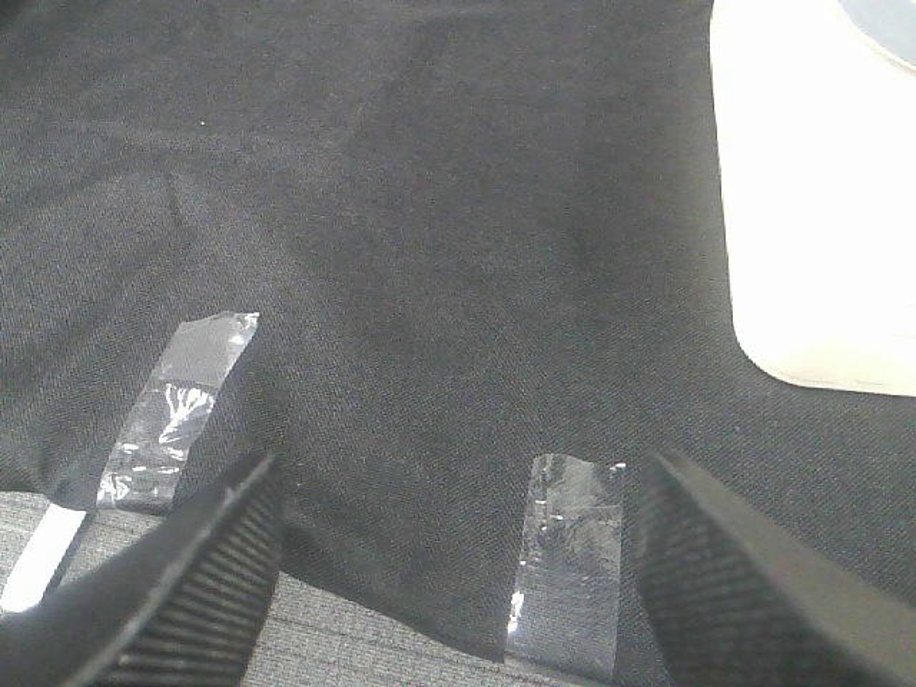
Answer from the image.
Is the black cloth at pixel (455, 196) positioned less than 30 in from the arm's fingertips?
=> Yep
